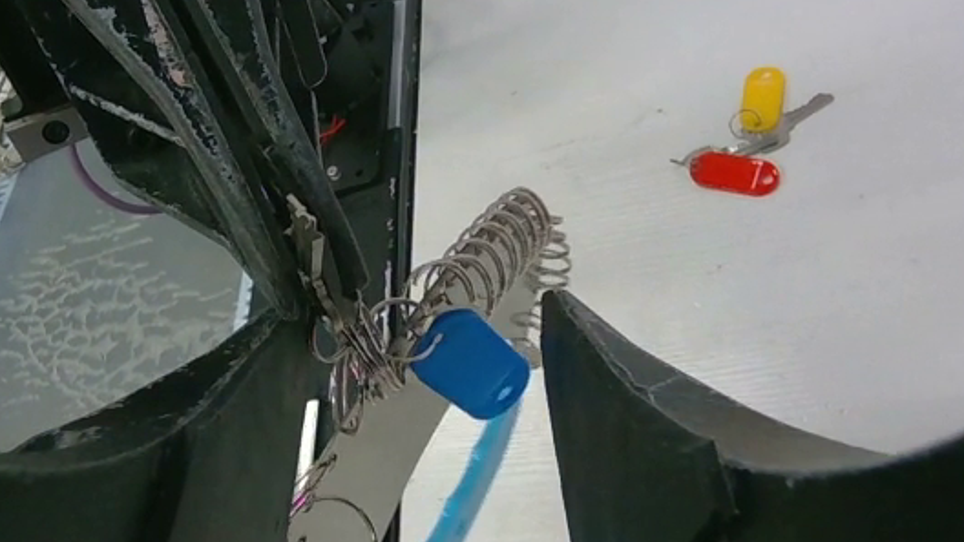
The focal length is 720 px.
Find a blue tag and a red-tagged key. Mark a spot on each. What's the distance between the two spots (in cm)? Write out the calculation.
Blue tag: pixel (470, 367), depth ~ 14.4 cm
Red-tagged key: pixel (734, 174), depth ~ 40.6 cm
Offset across the image ~ 17.4 cm
Depth offset = 40.6 - 14.4 = 26.2 cm
Distance = sqrt(offset across the image**2 + depth offset**2) = sqrt(17.4**2 + 26.2**2) = 31.5 cm
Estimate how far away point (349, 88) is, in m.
0.549
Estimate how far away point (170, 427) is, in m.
0.078
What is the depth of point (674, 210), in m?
0.417
